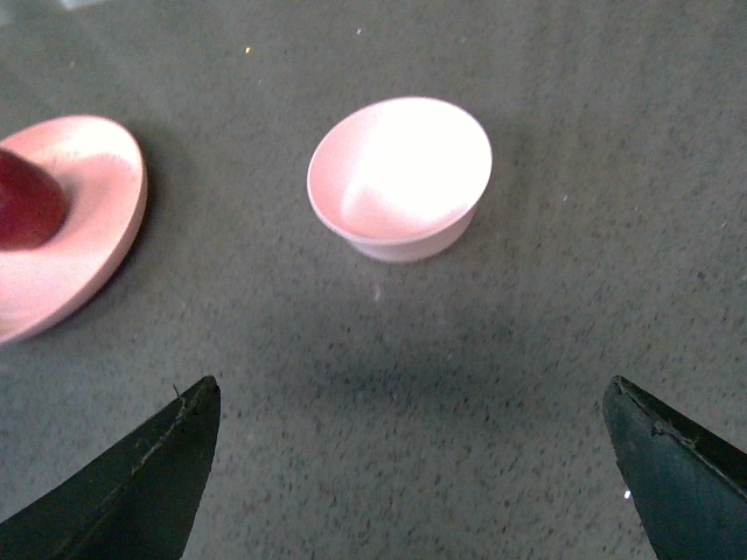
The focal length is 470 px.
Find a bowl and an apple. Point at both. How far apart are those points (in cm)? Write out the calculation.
Bowl: pixel (398, 177), depth ≈ 34.7 cm
Apple: pixel (32, 198), depth ≈ 36.1 cm
Offset across the image ≈ 28.7 cm
Depth offset = 36.1 - 34.7 = 1.4 cm
Straight-line distance = √(offset across the image² + depth offset²) = √(28.7² + 1.4²) = 28.7 cm
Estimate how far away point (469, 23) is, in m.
0.42
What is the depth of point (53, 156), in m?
0.43
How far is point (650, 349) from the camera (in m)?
0.26
